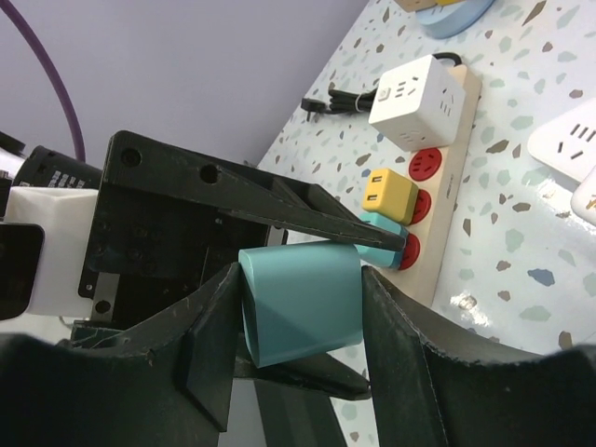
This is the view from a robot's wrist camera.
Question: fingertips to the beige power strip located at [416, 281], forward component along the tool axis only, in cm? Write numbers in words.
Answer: nine centimetres

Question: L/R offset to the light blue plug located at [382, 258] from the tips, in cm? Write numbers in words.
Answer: right seven centimetres

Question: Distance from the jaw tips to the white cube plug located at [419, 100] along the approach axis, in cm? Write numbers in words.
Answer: twenty centimetres

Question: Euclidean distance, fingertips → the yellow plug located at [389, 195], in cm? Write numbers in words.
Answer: twenty centimetres

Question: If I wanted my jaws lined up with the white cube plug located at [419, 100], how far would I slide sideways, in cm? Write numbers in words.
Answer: right ten centimetres

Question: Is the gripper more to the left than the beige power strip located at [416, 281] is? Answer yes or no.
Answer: yes

